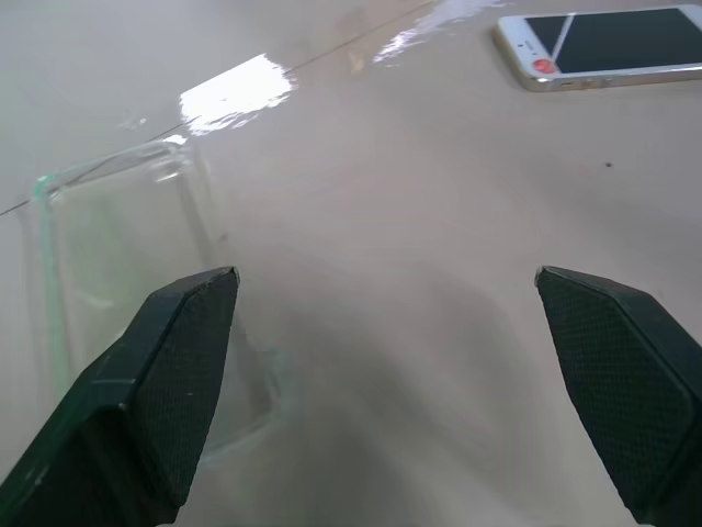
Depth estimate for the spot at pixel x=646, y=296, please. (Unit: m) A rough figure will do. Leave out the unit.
0.07
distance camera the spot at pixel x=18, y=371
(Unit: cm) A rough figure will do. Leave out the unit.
13
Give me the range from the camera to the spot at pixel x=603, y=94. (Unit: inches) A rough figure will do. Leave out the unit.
8
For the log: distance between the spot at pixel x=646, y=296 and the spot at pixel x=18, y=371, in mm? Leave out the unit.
166
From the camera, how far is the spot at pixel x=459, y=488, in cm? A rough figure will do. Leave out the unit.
10
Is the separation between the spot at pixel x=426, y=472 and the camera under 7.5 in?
yes
